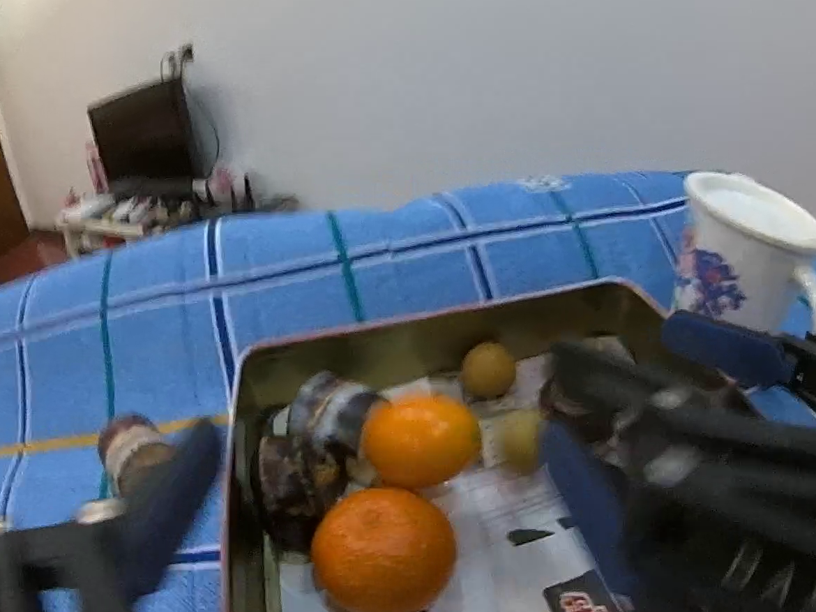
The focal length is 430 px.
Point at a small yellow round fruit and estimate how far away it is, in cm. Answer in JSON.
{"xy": [488, 375], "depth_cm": 19.6}
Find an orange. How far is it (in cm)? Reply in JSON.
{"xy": [383, 548], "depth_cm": 11.3}
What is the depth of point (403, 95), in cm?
113.4
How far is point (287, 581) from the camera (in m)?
0.136
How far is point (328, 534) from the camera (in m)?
0.121
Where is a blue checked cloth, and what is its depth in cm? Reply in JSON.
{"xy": [213, 299], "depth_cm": 23.6}
